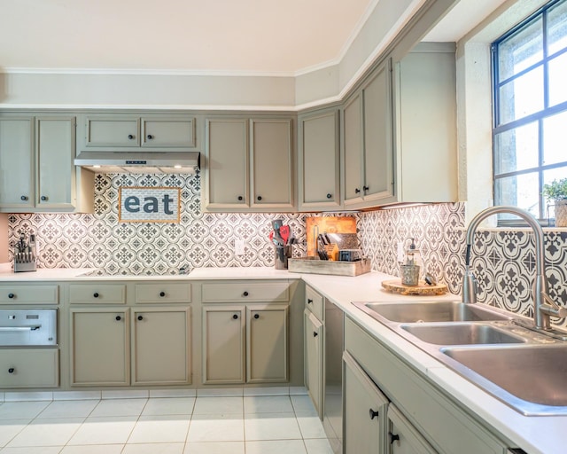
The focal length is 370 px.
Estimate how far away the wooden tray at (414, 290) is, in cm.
190.7
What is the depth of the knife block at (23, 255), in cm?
295.7
